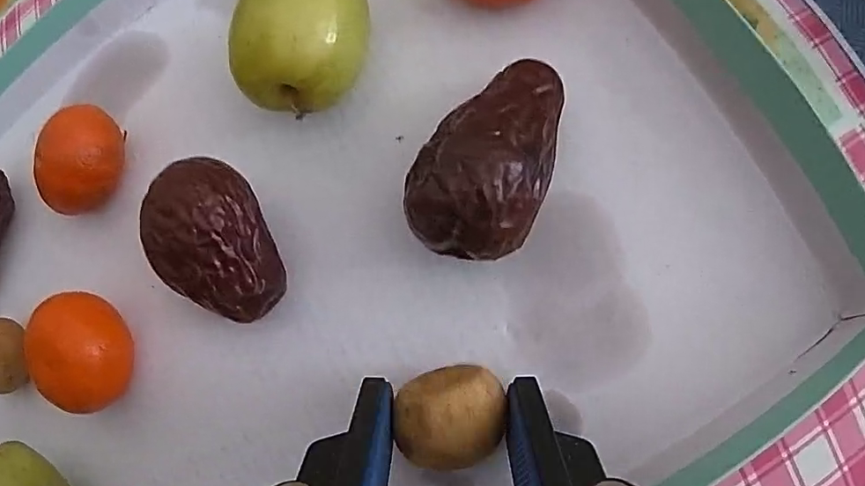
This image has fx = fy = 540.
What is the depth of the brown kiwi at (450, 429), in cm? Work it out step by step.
True span ≈ 2.4 cm
Edges: (450, 364), (450, 471)
Apparent span = 471 - 364 = 107 px
Distance from the camera = focal length × true span / apparent span = 540 × 2.4 / 107 = 12.1 cm
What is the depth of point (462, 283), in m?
0.14
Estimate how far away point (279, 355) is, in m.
0.14
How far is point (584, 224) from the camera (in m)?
0.14
